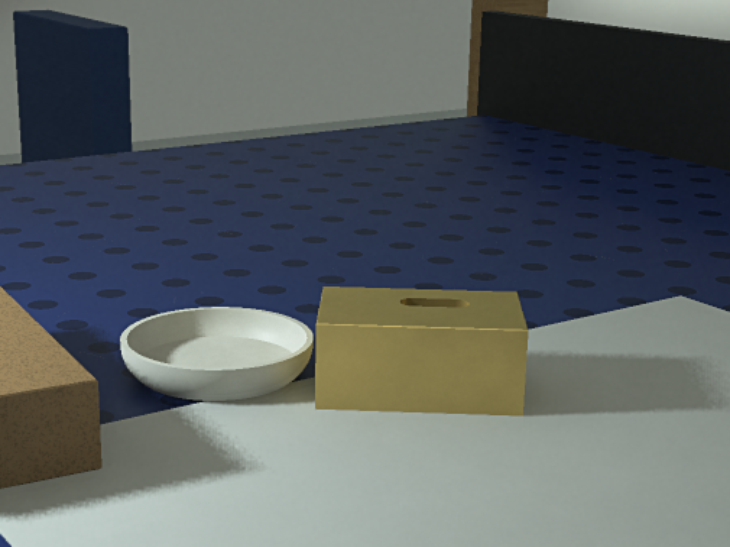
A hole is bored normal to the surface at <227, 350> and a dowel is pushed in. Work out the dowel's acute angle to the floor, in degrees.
90°
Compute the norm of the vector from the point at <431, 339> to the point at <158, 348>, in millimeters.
168 mm
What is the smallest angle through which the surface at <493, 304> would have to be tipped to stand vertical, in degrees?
90°
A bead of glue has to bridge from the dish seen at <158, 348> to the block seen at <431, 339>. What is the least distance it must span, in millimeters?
4 mm
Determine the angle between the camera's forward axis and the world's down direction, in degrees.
74°
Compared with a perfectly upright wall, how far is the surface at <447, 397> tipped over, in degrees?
0°
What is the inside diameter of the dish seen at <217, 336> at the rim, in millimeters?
96 mm
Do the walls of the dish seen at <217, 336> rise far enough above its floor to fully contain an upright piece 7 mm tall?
yep
